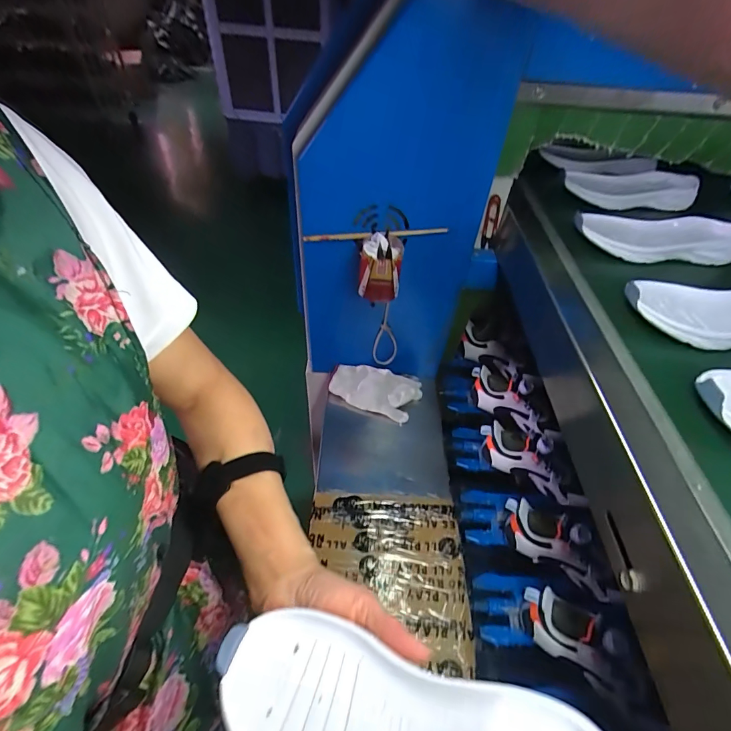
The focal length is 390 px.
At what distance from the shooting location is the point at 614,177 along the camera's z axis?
658mm

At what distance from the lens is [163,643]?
313mm

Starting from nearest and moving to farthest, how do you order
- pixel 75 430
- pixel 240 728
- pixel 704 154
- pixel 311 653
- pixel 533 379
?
pixel 75 430, pixel 240 728, pixel 311 653, pixel 704 154, pixel 533 379

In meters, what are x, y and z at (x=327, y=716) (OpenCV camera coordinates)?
(-0.023, 0.211, 0.236)

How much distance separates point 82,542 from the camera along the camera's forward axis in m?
0.187

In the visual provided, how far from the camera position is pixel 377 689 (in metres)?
0.238

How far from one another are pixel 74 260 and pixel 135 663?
0.289 metres

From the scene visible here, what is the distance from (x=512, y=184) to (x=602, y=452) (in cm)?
49.4

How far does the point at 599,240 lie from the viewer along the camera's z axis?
532 mm

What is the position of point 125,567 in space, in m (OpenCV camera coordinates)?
(-0.133, 0.112, 0.218)

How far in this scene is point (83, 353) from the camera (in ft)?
0.666

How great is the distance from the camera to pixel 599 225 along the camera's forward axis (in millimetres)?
550

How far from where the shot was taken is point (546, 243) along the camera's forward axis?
61.4 centimetres

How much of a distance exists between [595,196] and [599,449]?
0.432 meters

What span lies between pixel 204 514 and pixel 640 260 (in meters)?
0.618

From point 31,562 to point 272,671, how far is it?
0.531ft

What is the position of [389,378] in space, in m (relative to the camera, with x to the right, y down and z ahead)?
(0.049, 0.027, 0.811)

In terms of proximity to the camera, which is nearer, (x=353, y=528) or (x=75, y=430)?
(x=75, y=430)

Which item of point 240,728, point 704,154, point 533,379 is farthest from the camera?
point 533,379

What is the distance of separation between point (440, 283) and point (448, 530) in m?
0.436

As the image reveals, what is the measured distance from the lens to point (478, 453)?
773mm

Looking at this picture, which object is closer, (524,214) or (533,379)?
(524,214)
